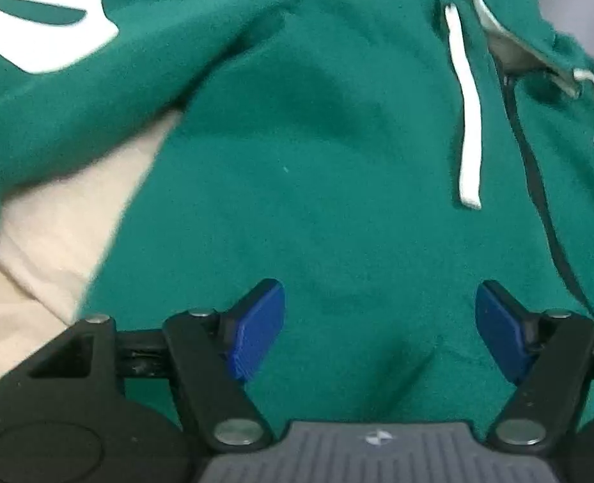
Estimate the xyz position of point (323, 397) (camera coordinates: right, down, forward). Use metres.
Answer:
(0.009, 0.064, 0.192)

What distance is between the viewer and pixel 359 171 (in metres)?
0.267

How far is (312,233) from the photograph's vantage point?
0.239 m

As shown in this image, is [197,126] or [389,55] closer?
[197,126]

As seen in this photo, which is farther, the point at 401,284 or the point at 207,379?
the point at 401,284

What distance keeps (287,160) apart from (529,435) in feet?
0.709

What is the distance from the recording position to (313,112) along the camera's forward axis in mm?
266

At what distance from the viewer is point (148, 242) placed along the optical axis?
21.4 cm

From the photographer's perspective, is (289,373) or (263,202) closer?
(289,373)

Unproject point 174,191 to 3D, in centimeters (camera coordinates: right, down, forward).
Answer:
(-6.2, -2.3, 23.5)

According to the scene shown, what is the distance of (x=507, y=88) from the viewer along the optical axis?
406 millimetres

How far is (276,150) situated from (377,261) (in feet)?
0.276

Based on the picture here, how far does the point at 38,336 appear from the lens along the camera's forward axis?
0.179 metres

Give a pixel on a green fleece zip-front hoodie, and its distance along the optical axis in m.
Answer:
[357,135], 0.270 m

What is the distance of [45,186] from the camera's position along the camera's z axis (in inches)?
8.75

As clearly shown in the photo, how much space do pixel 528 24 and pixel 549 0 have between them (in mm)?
1834

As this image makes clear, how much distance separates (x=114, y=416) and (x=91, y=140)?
0.188 meters

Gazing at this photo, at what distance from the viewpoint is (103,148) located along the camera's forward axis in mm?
237
